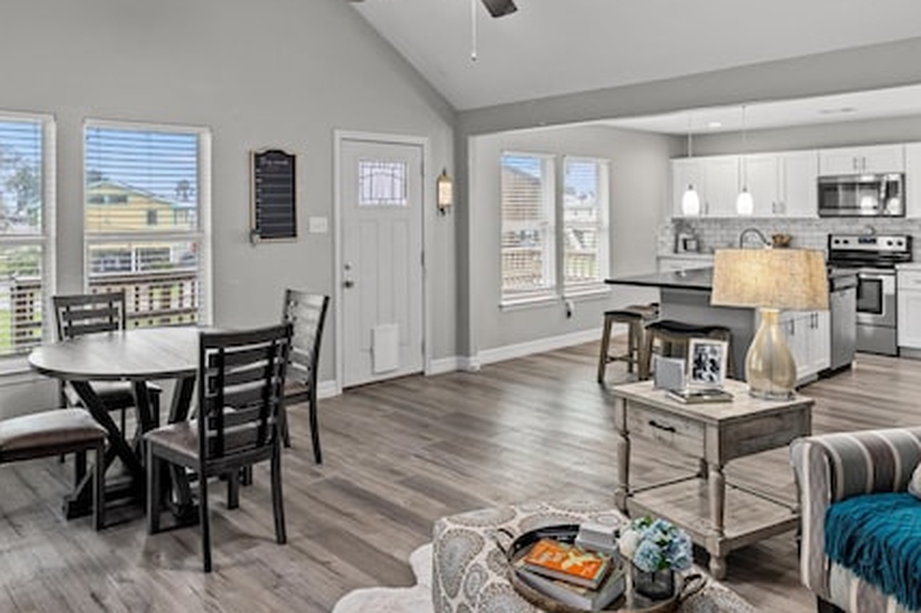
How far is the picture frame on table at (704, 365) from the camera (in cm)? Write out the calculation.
Endpoints: (707, 337), (707, 390)
Real size ≈ 22.9 cm
Size in the image = 390 − 337 = 53 px
Focal length ≈ 720 px
Distance from the camera = focal length × real size ÷ size in the image = 720 × 22.9 ÷ 53 = 311.1 cm
